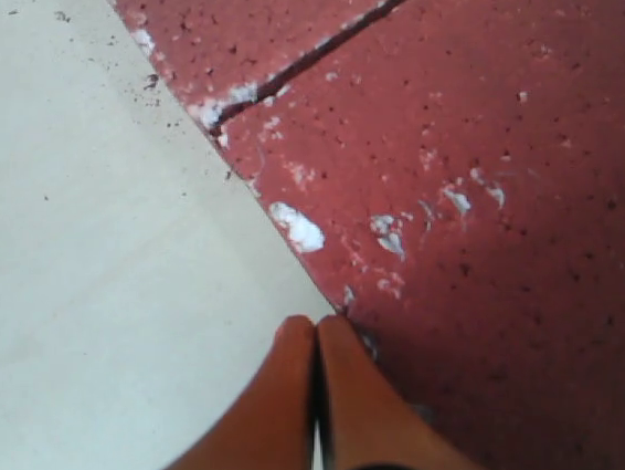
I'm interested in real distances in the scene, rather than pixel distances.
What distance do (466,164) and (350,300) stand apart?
4.0 centimetres

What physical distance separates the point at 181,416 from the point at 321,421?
76mm

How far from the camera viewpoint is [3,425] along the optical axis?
169 mm

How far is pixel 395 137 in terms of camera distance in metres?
0.13

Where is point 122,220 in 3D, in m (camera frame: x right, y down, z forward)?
(-0.063, -0.005, 0.180)

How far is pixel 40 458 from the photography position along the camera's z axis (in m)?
0.17

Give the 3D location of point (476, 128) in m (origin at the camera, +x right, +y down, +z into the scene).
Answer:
(0.038, -0.024, 0.124)

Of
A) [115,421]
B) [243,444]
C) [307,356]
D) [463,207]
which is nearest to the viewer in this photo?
[243,444]

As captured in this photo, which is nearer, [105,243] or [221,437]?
[221,437]

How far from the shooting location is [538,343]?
11.2 centimetres

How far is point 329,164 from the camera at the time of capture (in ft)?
0.42

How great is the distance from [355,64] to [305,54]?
0.041 ft

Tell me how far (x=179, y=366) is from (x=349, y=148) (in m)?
0.09

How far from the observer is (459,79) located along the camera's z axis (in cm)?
12.8

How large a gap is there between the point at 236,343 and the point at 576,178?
0.10 m

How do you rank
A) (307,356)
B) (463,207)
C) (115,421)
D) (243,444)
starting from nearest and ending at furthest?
(243,444) < (307,356) < (463,207) < (115,421)

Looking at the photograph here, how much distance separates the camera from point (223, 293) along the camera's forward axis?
0.566 ft

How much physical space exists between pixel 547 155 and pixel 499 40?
31mm

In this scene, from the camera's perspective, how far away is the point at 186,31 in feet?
0.45

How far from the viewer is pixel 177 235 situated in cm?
17.8

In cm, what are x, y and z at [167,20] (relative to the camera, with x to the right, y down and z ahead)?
(-3.7, -5.5, 13.9)

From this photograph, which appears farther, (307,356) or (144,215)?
(144,215)

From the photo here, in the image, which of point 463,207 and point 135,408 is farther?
point 135,408
